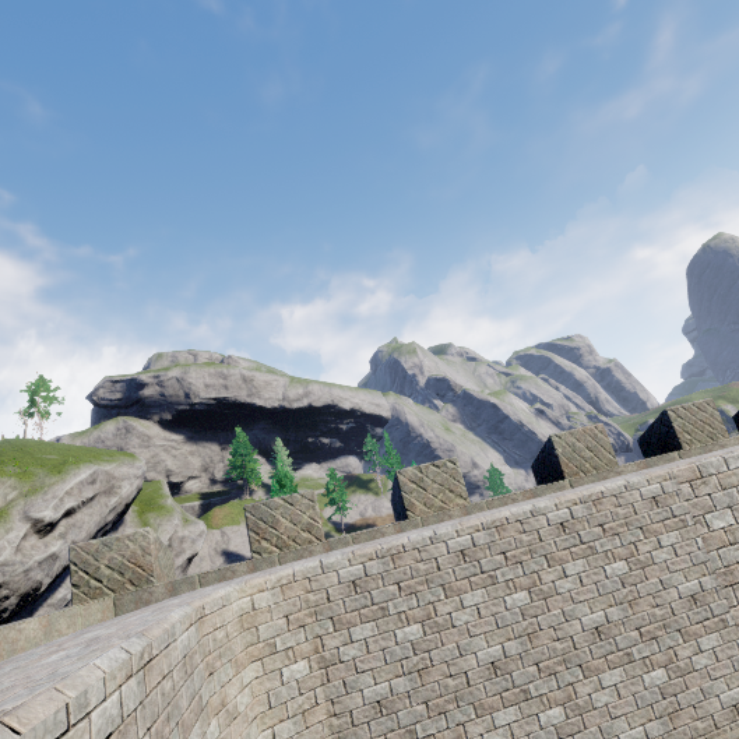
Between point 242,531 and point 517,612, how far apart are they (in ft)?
217

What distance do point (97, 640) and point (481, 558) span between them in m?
3.31

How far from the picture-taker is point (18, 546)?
3197 cm

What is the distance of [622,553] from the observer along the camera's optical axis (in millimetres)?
4557

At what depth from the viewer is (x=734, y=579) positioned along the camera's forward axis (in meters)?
4.63

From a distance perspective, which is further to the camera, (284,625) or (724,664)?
(724,664)

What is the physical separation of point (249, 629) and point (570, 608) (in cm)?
309

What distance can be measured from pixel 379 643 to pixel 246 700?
3.98 feet

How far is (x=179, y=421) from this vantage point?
255 ft

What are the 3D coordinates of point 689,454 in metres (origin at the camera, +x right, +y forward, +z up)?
(6.92, 9.51, -1.89)

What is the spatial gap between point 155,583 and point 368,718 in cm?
546

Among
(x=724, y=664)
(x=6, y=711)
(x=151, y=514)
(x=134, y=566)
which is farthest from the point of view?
(x=151, y=514)

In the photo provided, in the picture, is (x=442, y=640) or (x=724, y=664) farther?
(x=724, y=664)

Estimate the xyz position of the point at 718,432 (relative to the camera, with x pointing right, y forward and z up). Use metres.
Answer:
(8.01, 10.12, -1.50)

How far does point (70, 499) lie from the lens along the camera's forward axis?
3654 cm

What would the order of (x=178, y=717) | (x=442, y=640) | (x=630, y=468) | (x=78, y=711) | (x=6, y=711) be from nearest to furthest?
(x=6, y=711) → (x=78, y=711) → (x=178, y=717) → (x=442, y=640) → (x=630, y=468)

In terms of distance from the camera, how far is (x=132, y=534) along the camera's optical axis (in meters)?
7.86

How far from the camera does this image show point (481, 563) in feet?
14.2

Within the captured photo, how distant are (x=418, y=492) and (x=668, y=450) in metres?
6.14

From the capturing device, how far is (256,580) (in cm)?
390

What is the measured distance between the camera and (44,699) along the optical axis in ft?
4.41

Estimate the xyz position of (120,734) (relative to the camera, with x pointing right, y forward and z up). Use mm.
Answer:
(-977, 1680, -1440)
